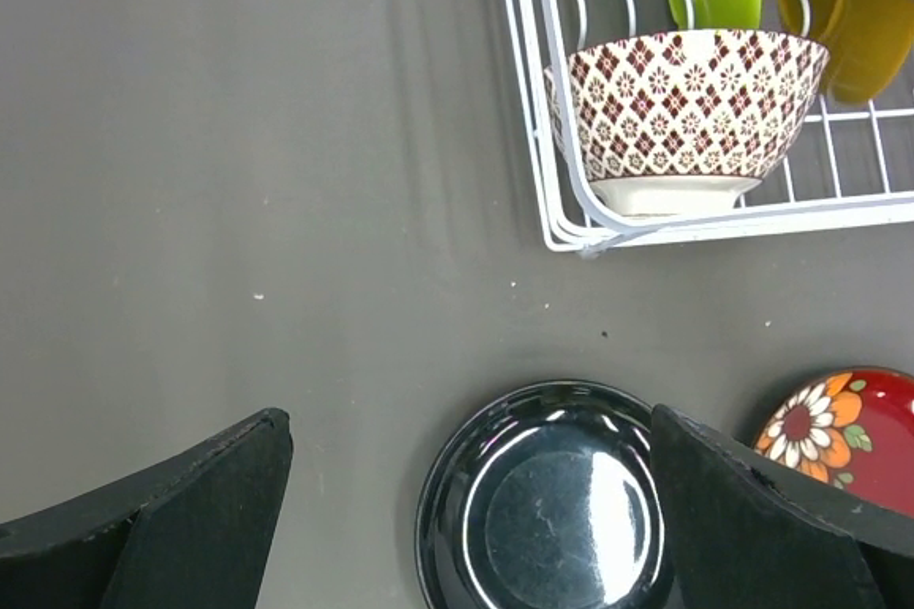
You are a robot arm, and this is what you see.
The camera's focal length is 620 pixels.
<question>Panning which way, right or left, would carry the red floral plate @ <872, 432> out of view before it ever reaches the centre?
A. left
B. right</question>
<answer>A.</answer>
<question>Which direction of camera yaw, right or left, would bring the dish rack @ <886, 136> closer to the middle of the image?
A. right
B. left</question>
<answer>A.</answer>
